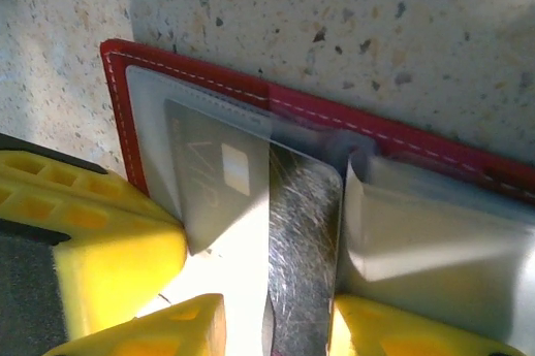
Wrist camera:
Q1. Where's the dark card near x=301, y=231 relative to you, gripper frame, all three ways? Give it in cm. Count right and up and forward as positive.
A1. 0.5, 2.0, 0.4

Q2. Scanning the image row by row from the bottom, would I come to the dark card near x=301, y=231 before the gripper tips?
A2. no

